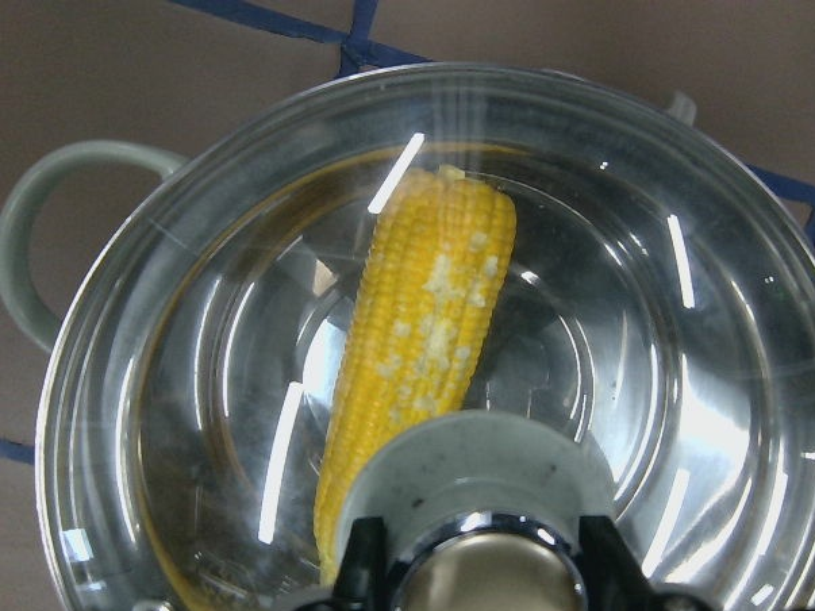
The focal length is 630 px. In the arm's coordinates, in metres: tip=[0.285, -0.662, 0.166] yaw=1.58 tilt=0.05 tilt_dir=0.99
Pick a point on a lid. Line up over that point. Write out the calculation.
Lid: pixel (668, 330)
Spot straight below the gripper: (481, 550)
Offset right in the image ≈ 0.085 m
Offset up in the image ≈ 0.040 m
Image right, in the arm's axes = (cos(yaw), sin(yaw)) = (cos(1.58), sin(1.58)) = (-0.009, 1.000)
Image up, in the arm's axes = (-sin(yaw), cos(yaw)) = (-1.000, -0.009)
Move = offset right × image right + offset up × image up = 0.085 × (-0.009, 1.000) + 0.040 × (-1.000, -0.009) = (-0.041, 0.085) m
Goal = tip + move = (0.285, -0.662) + (-0.041, 0.085) = (0.244, -0.577) m
Length of the move = √((-0.041)² + 0.085²) = 0.094 m
Lined up before the move (within 0.02 m)? 0.094 ≥ 0.02, so no
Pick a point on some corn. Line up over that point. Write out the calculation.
Corn: pixel (446, 229)
Spot straight below the gripper: (481, 550)
Offset right in the image ≈ -0.003 m
Offset up in the image ≈ 0.082 m
Image right, in the arm's axes = (cos(yaw), sin(yaw)) = (cos(1.58), sin(1.58)) = (-0.009, 1.000)
Image up, in the arm's axes = (-sin(yaw), cos(yaw)) = (-1.000, -0.009)
Move = offset right × image right + offset up × image up = -0.003 × (-0.009, 1.000) + 0.082 × (-1.000, -0.009) = (-0.082, -0.004) m
Goal = tip + move = (0.285, -0.662) + (-0.082, -0.004) = (0.203, -0.666) m
Length of the move = √((-0.082)² + (-0.004)²) = 0.082 m
Lined up before the move (within 0.02 m)? 0.082 ≥ 0.02, so no
